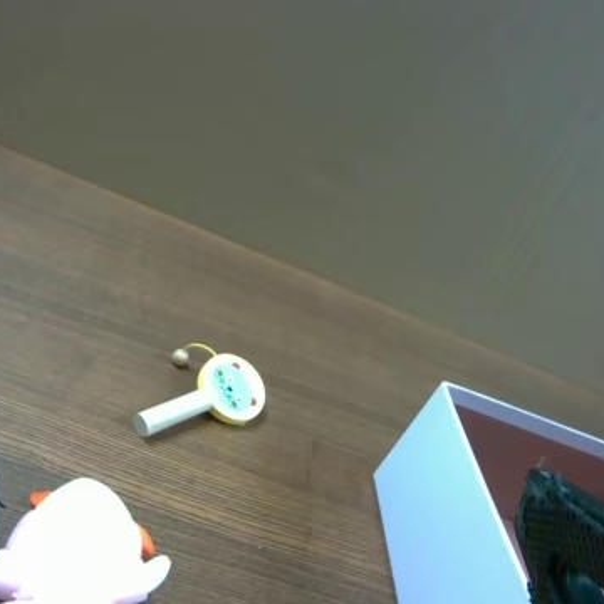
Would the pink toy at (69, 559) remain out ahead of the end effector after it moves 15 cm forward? No
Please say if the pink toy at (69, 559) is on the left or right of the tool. Left
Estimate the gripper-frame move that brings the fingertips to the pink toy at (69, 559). Left 7.2 cm / down 10.7 cm / forward 7.2 cm
